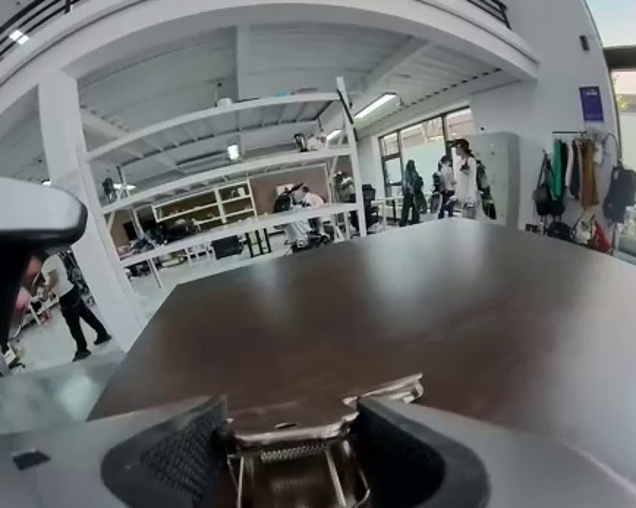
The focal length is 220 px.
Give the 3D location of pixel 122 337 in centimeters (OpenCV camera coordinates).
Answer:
(-167.9, 68.0, 136.2)

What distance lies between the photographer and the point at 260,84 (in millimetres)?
2783

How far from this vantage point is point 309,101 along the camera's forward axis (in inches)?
62.24

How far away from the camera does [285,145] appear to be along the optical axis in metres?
4.965

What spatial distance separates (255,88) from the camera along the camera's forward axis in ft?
9.319

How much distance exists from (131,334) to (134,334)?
0.029 m

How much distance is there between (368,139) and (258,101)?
5008 millimetres

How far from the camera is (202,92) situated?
101.88 inches

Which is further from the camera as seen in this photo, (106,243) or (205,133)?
(205,133)

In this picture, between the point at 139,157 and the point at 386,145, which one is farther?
the point at 386,145

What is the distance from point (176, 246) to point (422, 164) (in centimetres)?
525.5

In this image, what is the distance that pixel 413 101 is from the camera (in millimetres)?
4199

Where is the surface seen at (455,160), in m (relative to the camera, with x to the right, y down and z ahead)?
(2.730, -1.898, 4.069)

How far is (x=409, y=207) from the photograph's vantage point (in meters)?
4.824

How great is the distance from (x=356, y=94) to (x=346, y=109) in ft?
8.279

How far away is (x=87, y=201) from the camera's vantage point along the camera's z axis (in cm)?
112.8

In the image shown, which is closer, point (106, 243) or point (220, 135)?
point (106, 243)

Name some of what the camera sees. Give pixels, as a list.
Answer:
- metal clip [293, 473]
